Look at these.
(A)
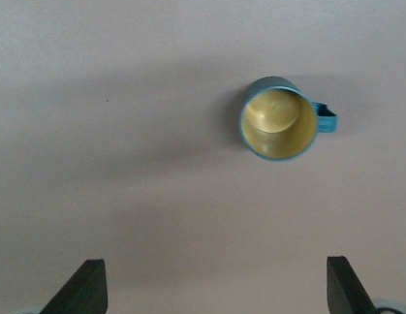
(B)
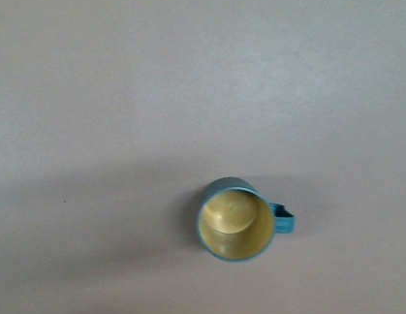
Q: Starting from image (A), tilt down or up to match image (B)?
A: up
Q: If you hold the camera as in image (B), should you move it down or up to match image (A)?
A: down
